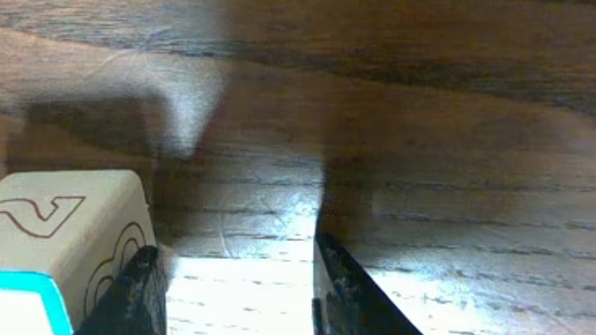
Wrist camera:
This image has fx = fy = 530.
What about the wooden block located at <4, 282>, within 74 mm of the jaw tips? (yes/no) Yes
